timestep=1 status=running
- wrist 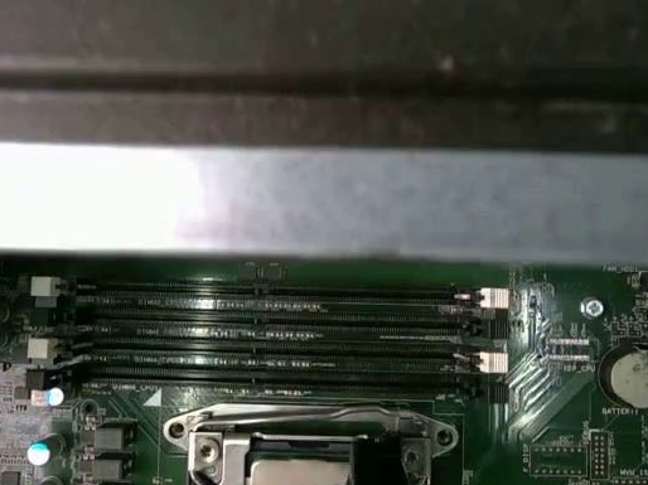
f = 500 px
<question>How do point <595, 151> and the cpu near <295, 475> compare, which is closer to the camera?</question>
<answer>point <595, 151></answer>
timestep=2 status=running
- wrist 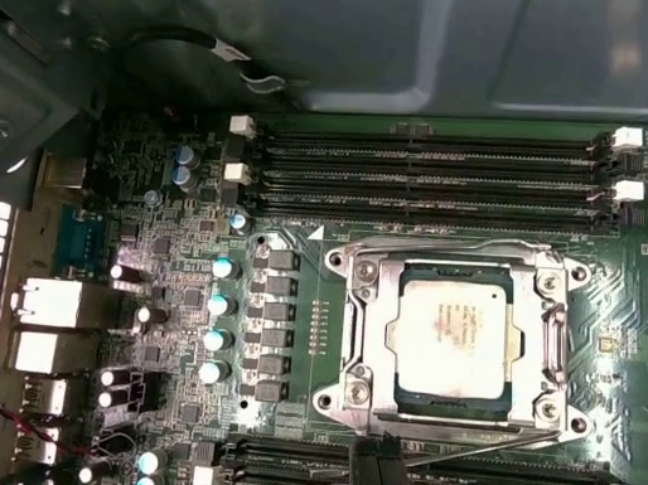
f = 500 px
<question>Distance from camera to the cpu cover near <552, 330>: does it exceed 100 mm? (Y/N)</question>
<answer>Y.</answer>
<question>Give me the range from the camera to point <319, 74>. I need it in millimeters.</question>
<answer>196</answer>
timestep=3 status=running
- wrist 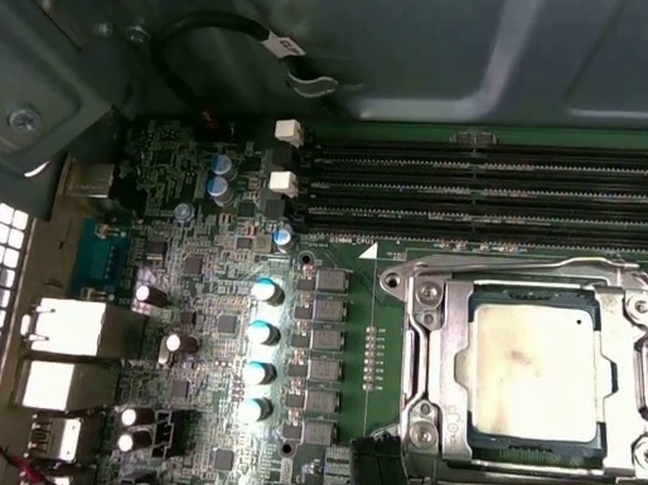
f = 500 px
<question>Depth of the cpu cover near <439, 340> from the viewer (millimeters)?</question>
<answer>166</answer>
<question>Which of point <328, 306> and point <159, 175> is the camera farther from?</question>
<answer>point <159, 175></answer>
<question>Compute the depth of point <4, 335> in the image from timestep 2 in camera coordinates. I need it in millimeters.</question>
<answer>182</answer>
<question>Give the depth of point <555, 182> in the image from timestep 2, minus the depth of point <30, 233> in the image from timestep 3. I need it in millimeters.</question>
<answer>33</answer>
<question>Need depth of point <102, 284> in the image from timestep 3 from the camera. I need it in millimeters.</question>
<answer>187</answer>
